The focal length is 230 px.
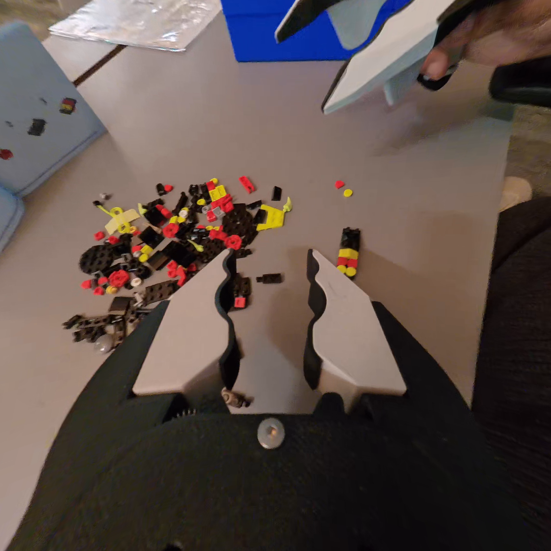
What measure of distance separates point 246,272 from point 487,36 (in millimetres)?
266

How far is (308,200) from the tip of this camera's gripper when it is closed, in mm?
112

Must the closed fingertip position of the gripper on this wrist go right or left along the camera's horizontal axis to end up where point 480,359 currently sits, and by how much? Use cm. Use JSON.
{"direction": "right", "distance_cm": 14.8}

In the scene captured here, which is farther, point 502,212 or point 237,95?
point 237,95

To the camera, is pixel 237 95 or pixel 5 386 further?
pixel 237 95

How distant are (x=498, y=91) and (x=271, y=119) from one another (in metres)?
0.238

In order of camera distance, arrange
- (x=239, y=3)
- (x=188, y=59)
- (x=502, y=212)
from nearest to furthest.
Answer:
(x=502, y=212) < (x=239, y=3) < (x=188, y=59)

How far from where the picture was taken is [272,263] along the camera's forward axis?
21.4 centimetres

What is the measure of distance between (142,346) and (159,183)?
9.24 inches

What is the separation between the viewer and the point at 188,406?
0.210 ft

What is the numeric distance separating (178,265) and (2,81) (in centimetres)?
24.4

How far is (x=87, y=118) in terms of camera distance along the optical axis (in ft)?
0.934

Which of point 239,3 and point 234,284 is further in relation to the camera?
point 239,3

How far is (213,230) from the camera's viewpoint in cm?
22.0

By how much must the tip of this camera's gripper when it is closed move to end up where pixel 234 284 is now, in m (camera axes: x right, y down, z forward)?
(-0.036, 0.022, 0.051)

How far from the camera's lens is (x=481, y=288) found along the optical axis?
190 mm

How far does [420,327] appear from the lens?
0.182m

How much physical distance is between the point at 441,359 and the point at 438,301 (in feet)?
0.150

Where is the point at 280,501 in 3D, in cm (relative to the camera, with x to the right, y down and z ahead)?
(0.1, 4.0, 4.1)

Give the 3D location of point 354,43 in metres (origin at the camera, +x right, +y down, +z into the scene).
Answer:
(0.066, -0.192, 0.191)

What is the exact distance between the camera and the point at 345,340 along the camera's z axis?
0.076 metres

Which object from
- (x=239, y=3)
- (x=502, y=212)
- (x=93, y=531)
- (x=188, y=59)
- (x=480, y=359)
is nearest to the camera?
(x=93, y=531)

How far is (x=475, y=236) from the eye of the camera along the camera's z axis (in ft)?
0.686

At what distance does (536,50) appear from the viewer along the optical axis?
0.178 m

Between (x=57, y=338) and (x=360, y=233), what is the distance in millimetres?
285

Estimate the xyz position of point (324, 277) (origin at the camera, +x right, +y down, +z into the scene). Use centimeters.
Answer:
(2.3, 0.1, 10.8)

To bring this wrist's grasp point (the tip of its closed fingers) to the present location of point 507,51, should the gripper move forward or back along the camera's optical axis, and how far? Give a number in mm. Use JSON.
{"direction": "forward", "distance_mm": 32}
